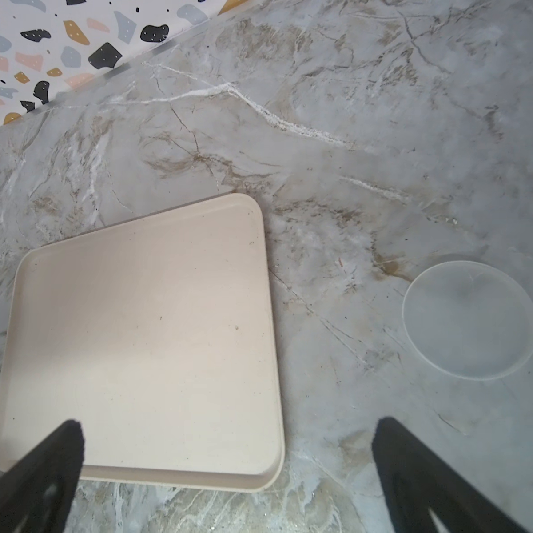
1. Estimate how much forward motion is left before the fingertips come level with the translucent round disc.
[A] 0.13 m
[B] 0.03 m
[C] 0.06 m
A
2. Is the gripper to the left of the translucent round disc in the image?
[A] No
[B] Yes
B
